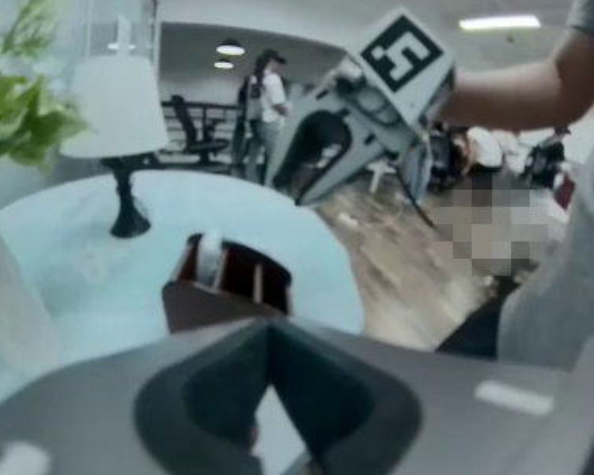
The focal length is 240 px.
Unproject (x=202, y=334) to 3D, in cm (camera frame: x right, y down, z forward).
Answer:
(-3.6, 4.0, 8.8)

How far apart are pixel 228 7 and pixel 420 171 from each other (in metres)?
3.643

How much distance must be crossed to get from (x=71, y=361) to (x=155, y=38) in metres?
3.751

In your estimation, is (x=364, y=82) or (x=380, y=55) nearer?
(x=380, y=55)

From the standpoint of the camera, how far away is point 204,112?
3127 millimetres

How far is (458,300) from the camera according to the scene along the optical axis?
1664 millimetres

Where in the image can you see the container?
(226, 281)

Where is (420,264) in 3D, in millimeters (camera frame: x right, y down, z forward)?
(1091, 251, 2020)

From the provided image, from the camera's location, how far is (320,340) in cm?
9.0

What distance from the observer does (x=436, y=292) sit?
1.715 metres

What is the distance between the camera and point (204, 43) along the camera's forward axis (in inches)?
121.79

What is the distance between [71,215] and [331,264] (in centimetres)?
66.9

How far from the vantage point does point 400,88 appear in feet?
0.514

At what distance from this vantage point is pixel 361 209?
285.1cm

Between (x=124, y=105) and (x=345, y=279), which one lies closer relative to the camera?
(x=124, y=105)

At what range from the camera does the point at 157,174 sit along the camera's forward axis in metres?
0.776

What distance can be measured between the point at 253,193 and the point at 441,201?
12.586 feet

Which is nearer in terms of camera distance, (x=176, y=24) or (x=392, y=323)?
(x=392, y=323)
